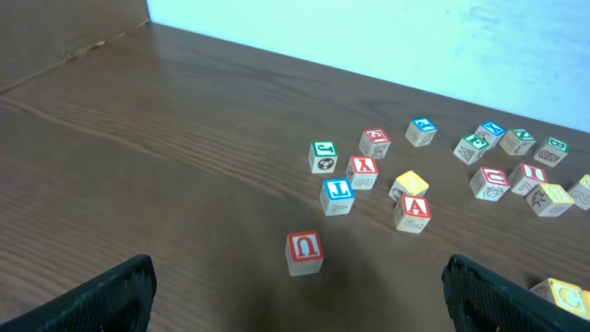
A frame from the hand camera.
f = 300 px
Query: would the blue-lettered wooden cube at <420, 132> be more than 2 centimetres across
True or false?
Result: True
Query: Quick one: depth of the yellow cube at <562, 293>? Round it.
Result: 28 centimetres
